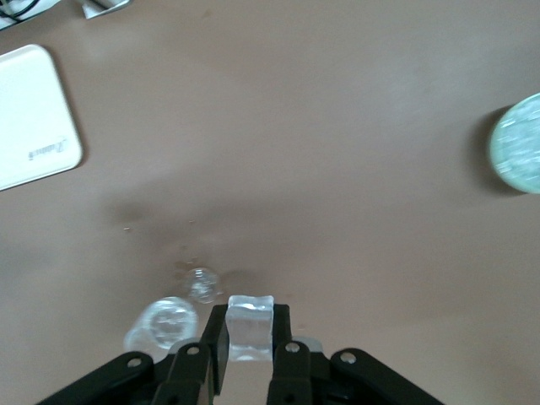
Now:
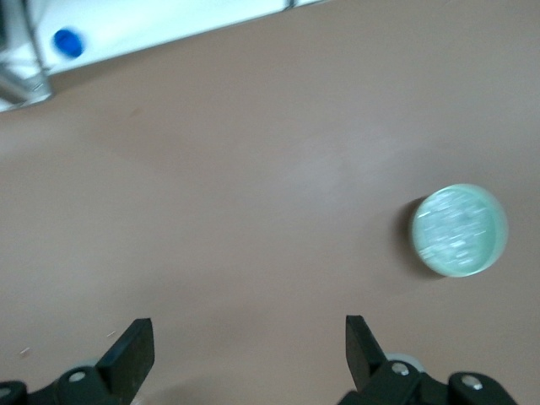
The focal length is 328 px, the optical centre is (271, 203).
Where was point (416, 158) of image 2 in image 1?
[514, 57]
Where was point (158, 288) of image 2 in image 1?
[230, 185]
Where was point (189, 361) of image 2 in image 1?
[256, 249]
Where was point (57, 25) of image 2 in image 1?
out of view
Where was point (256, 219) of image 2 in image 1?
[323, 124]
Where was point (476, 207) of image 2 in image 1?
out of view
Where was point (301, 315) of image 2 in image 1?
[361, 219]
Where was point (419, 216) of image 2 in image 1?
[503, 126]
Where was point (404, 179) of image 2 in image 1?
[493, 83]
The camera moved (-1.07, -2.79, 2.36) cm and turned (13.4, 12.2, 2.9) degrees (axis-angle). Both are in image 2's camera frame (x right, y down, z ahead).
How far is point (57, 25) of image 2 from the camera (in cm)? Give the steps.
Same point in image 1: out of view, so can't triangulate
Depth ≈ 50.6 cm
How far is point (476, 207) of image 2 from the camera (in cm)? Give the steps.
Same point in image 1: out of view, so can't triangulate
Depth ≈ 49.6 cm
